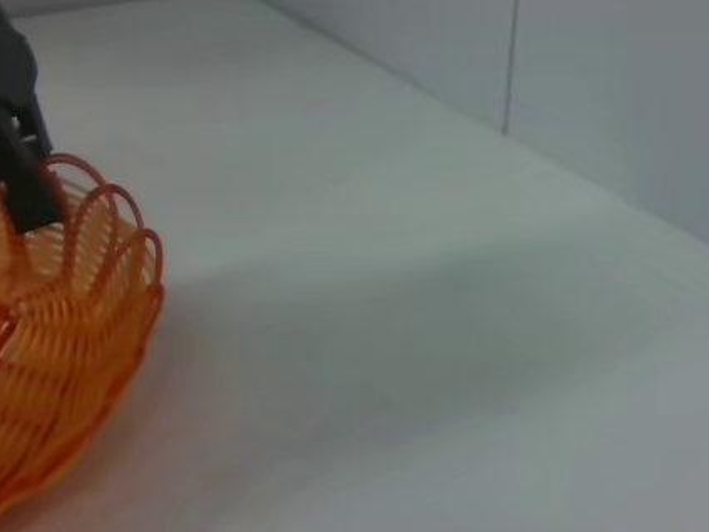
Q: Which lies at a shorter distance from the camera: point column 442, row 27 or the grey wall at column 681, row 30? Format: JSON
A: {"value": "grey wall at column 681, row 30"}
